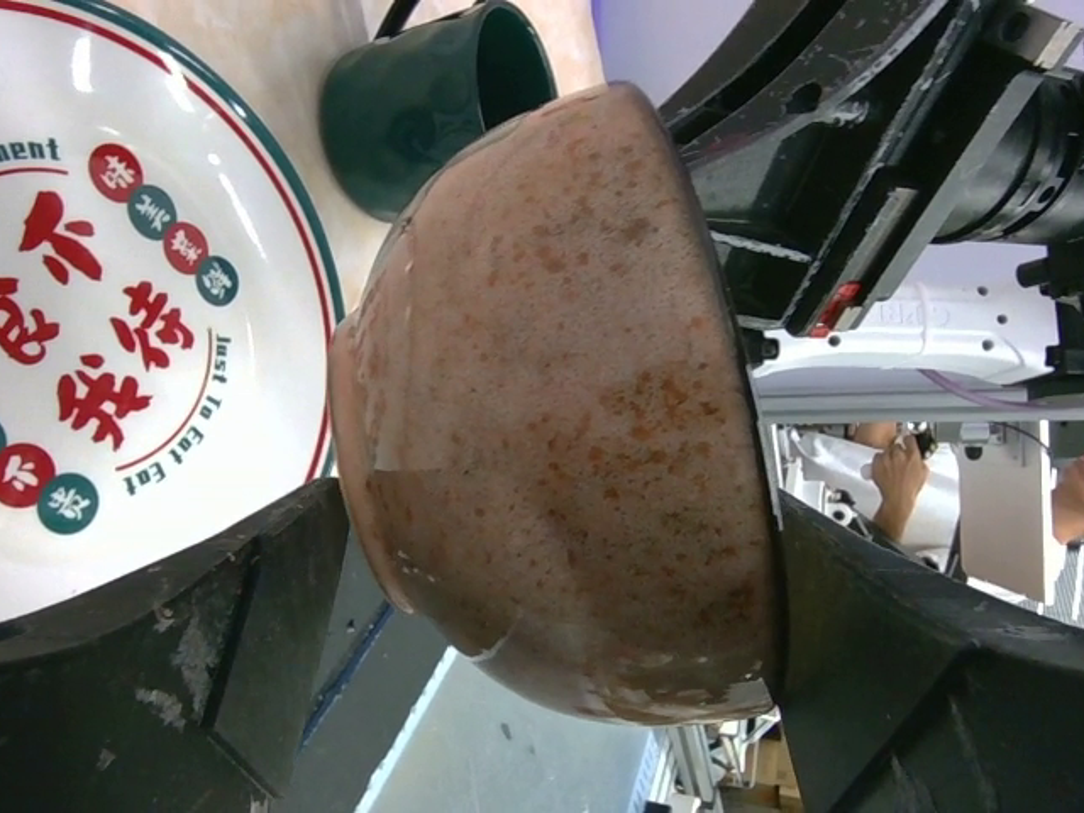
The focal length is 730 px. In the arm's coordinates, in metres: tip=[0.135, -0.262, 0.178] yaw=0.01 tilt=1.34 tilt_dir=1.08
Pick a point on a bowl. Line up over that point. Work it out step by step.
Bowl: pixel (554, 339)
Where the gripper would land: (64, 505)
Error right in the picture ≈ -0.045 m (measured in the arm's xy plane; from this camera angle, the point appears right of the landing spot)
Error up in the picture ≈ 0.020 m
Picture right, in the arm's axes = (cos(yaw), sin(yaw)) = (cos(0.01), sin(0.01)) = (1.000, 0.010)
Picture up, in the arm's axes = (-sin(yaw), cos(yaw)) = (-0.010, 1.000)
Move = error right * picture right + error up * picture up = -0.045 * (1.000, 0.010) + 0.020 * (-0.010, 1.000) = (-0.045, 0.020) m
Goal = tip + move = (0.135, -0.262) + (-0.045, 0.020) = (0.090, -0.242) m
Length of the move = sqrt((-0.045)^2 + 0.020^2) = 0.049 m
Lined up to begin with (within 0.02 m)? 0.049 >= 0.02, so no
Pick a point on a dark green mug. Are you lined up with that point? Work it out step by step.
Dark green mug: pixel (427, 102)
Where the gripper would land: (64, 505)
Error right in the picture ≈ 0.093 m
Error up in the picture ≈ 0.166 m
Picture right, in the arm's axes = (cos(yaw), sin(yaw)) = (cos(0.01), sin(0.01)) = (1.000, 0.010)
Picture up, in the arm's axes = (-sin(yaw), cos(yaw)) = (-0.010, 1.000)
Move = error right * picture right + error up * picture up = 0.093 * (1.000, 0.010) + 0.166 * (-0.010, 1.000) = (0.091, 0.167) m
Goal = tip + move = (0.135, -0.262) + (0.091, 0.167) = (0.226, -0.095) m
Length of the move = sqrt(0.091^2 + 0.167^2) = 0.190 m
Lined up (within 0.02 m)? 0.190 >= 0.02, so no
